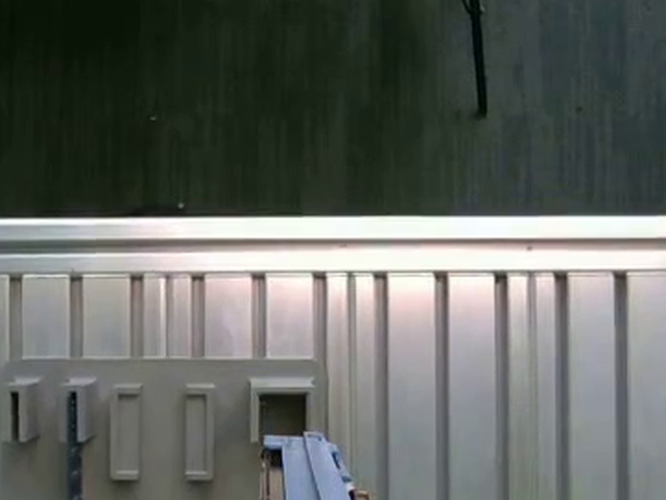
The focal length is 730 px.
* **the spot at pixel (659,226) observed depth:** 50.2cm
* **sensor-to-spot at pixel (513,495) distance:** 47.7cm
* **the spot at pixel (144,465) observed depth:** 44.5cm
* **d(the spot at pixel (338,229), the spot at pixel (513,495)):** 20.8cm
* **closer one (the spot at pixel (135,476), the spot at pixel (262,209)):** the spot at pixel (135,476)
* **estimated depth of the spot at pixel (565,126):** 136.7cm
